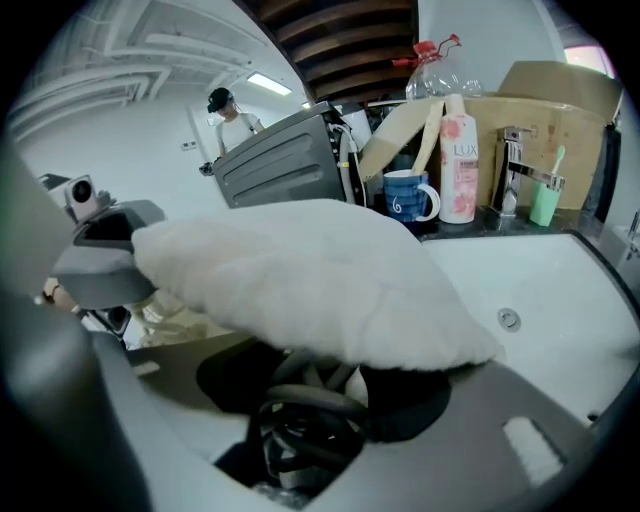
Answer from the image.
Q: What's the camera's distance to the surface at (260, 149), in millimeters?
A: 416 millimeters.
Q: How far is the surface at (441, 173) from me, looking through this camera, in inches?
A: 7.8 inches.
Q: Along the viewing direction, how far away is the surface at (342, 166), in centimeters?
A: 39.7 centimeters.
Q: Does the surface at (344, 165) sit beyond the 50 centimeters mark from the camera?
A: No.
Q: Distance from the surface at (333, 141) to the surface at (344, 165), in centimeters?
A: 7.8 centimeters.
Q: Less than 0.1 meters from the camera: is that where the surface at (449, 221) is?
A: No.
